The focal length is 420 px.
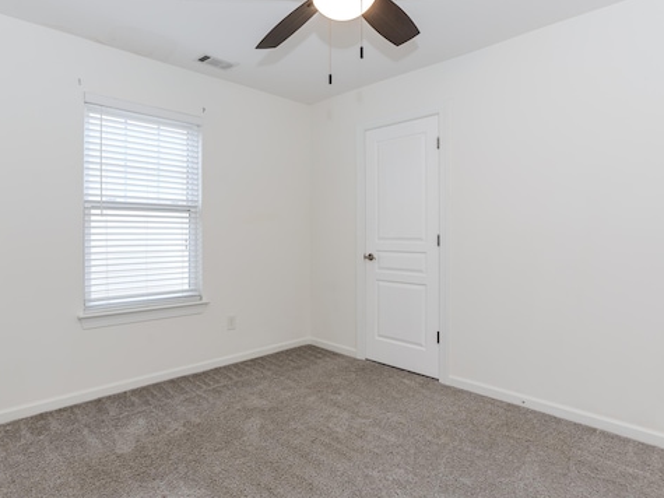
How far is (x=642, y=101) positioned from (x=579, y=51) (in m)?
0.50

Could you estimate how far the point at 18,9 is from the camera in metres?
2.40

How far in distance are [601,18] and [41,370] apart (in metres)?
4.17

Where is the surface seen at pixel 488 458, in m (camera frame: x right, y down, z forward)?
(0.81, 1.09, 2.27)

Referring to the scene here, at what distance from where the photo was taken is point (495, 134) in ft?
9.96

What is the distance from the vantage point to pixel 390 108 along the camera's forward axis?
364cm

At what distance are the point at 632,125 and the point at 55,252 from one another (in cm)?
368

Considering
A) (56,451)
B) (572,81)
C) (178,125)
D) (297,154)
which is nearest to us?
(56,451)

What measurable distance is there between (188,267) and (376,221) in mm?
1708

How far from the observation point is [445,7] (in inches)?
99.8

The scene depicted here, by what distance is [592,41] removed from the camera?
2.62 meters

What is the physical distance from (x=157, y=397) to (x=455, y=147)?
289cm

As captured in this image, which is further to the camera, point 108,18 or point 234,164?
point 234,164

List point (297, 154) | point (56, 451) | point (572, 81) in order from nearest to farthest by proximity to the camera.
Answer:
point (56, 451) → point (572, 81) → point (297, 154)

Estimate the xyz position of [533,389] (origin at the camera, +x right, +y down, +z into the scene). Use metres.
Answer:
(1.34, 0.94, 2.91)

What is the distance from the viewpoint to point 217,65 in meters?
3.30

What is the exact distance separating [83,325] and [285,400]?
4.98 feet

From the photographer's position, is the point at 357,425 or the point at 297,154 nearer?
the point at 357,425

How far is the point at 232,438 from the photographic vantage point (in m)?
2.40

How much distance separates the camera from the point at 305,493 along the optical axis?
1.93 m

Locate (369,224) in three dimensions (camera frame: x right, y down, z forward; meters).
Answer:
(0.34, -0.23, 3.86)

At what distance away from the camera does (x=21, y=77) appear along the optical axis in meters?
2.53

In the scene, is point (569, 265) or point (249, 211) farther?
point (249, 211)
